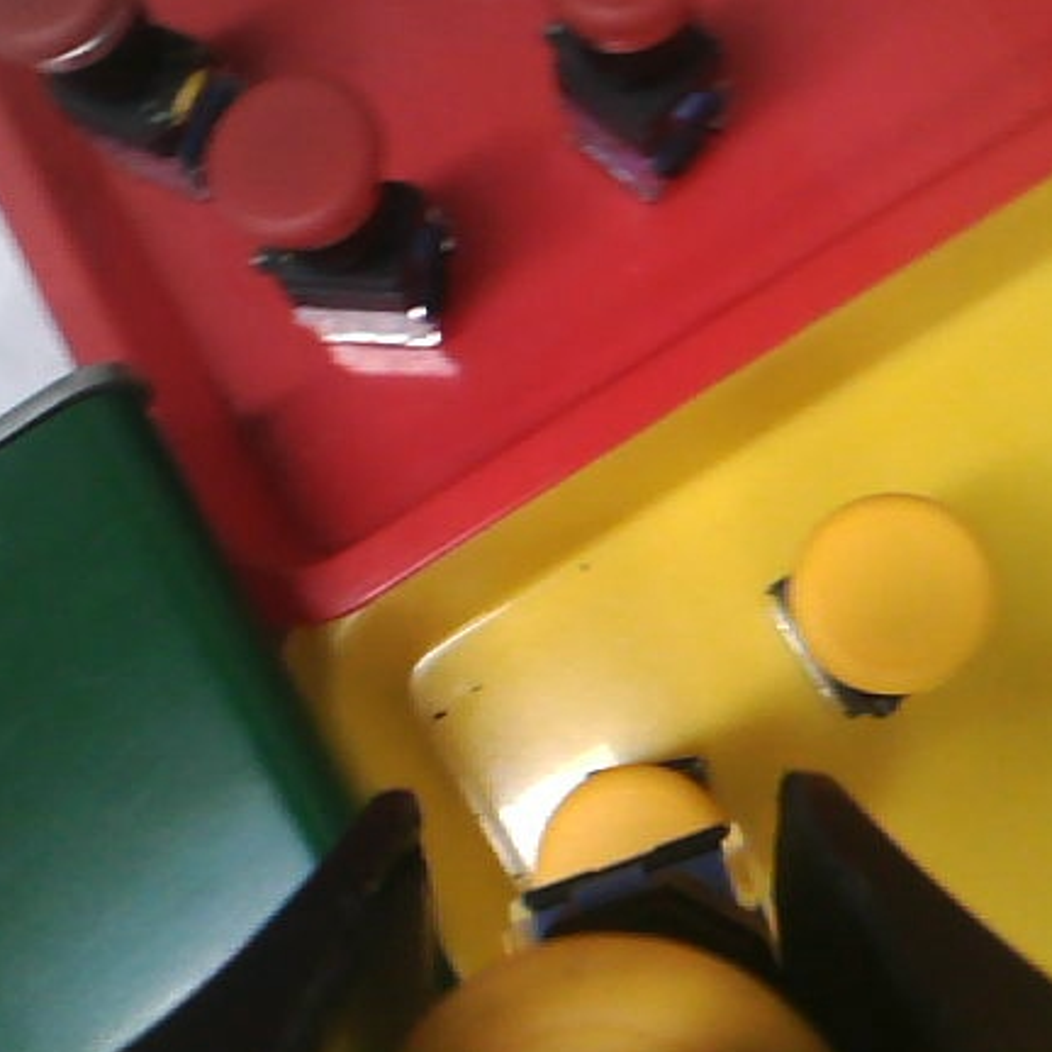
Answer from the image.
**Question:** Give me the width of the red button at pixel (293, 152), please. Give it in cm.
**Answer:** 3.6 cm

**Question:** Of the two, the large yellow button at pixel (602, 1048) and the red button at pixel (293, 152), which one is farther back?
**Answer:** The red button

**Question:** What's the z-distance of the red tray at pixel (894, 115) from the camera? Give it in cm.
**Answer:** 32.1 cm

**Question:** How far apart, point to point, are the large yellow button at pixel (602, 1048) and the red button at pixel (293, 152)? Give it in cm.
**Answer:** 21.4 cm

